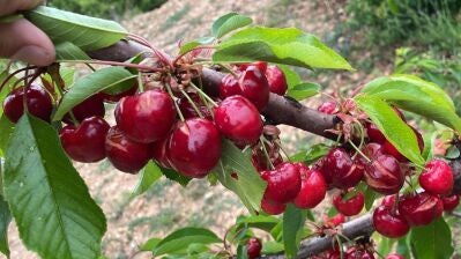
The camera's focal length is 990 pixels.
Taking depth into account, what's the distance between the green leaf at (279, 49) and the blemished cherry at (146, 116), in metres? About 0.063 m apart.
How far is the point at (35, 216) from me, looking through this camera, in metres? Roughly 0.402 m.
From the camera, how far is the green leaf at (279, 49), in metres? It's about 0.420 m away.
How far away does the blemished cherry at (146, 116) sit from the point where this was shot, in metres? Estimated at 0.411 m.
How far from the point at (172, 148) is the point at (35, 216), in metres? My estimate is 0.064 m.
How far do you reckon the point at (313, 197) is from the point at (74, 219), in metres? Close to 0.136 m.
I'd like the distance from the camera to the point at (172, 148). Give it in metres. 0.424 m from the camera.
